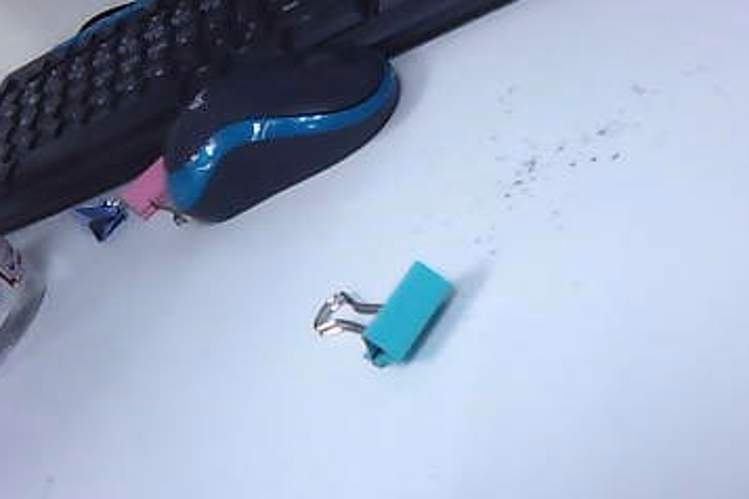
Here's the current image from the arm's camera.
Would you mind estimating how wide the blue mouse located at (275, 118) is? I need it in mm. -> About 49 millimeters
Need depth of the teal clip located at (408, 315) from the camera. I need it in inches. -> About 9.6 inches
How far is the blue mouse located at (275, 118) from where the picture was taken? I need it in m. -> About 0.339 meters
